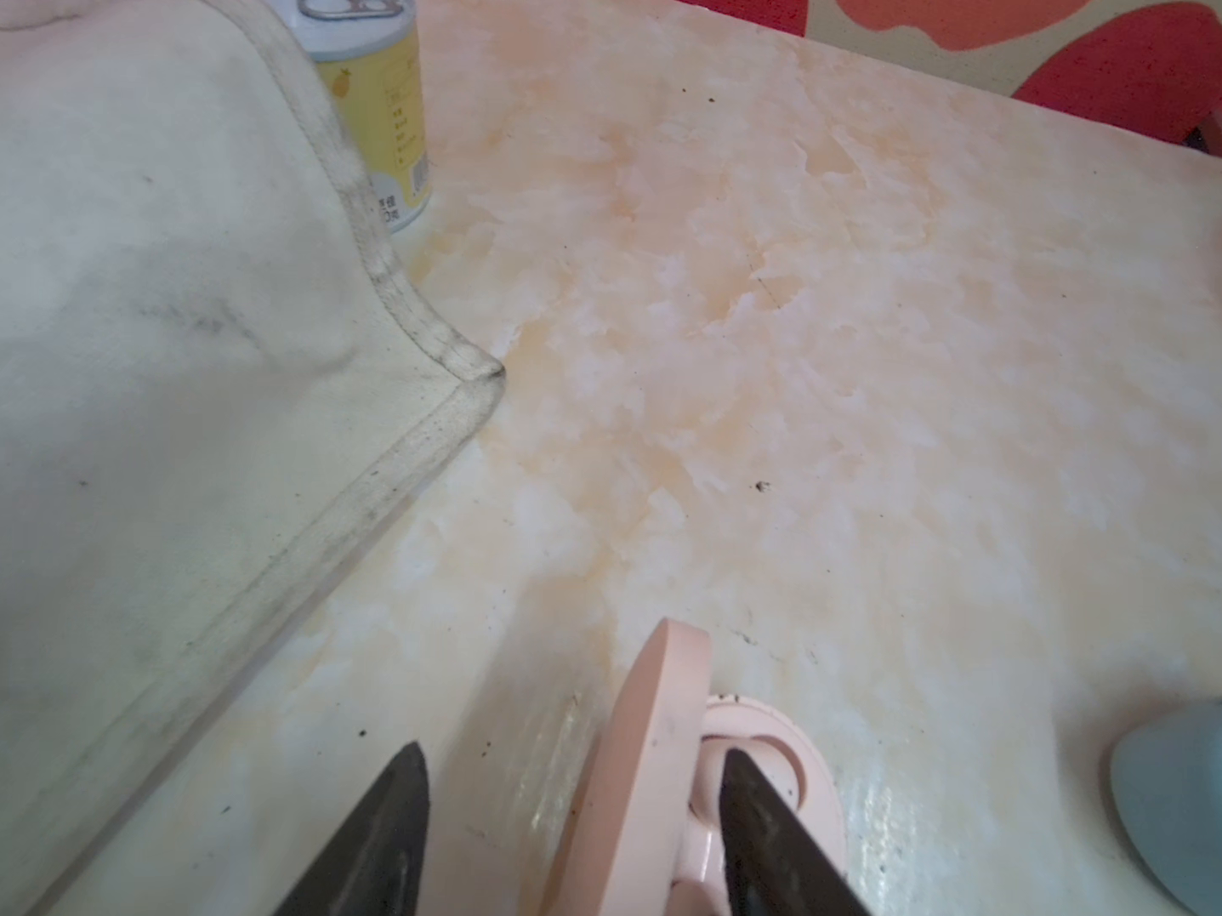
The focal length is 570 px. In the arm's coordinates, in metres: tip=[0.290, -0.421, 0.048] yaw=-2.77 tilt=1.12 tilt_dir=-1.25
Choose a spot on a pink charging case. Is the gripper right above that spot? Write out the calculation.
Pink charging case: at (649, 799)
Going straight down, the gripper lands at: (558, 804)
Gap right in the picture: about 0.010 m
Gap up in the picture: about -0.005 m
Picture right, in the arm's axes = (cos(yaw), sin(yaw)) = (cos(-2.77), sin(-2.77)) = (-0.932, -0.363)
Picture up, in the arm's axes = (-sin(yaw), cos(yaw)) = (0.363, -0.932)
Move = gap right * picture right + gap up * picture up = 0.010 * (-0.932, -0.363) + (-0.005) * (0.363, -0.932) = (-0.011, 0.001) m
Target = tip + move = (0.290, -0.421) + (-0.011, 0.001) = (0.279, -0.420) m
Length of the move = sqrt((-0.011)^2 + 0.001^2) = 0.011 m
Lined up (within 0.02 m)? 0.011 < 0.02, so yes
